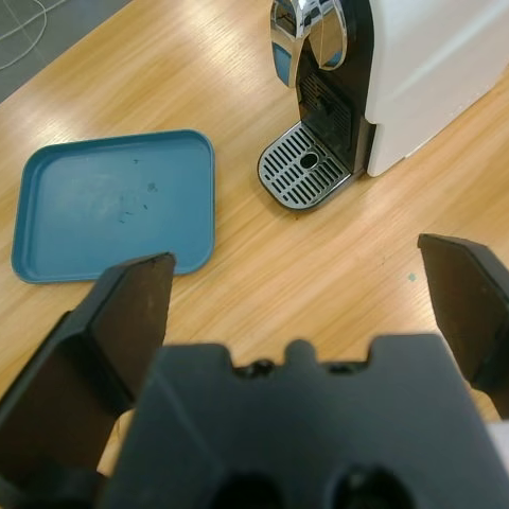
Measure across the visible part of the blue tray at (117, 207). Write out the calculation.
Actual size ≈ 24.1 cm
Opposite edges: (17, 213), (214, 199)
Apparent size = √((214 − 17)² + (213 − 199)²) = 197 px
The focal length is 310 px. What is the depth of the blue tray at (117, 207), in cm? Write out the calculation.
Depth = focal length × actual size / apparent size = 310 × 24.1 / 197 = 37.9 cm
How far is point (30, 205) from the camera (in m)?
0.377
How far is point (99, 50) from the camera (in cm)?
41.1
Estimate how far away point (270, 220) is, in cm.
34.5
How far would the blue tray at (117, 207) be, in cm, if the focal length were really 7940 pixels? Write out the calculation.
Depth = focal length × actual size / apparent size = 7940 × 24.1 / 197 = 971.3 cm
